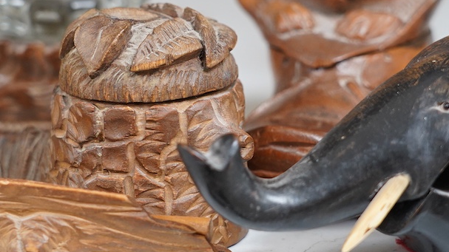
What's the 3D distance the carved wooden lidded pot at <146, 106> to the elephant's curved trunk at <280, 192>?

Roughly 0.049 meters

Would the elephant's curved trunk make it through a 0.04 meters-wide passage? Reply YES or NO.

YES

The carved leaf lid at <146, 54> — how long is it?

Roughly 0.048 meters

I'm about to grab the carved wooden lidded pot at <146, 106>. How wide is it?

Roughly 0.057 meters

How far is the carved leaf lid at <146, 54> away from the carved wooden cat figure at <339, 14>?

Roughly 0.120 meters

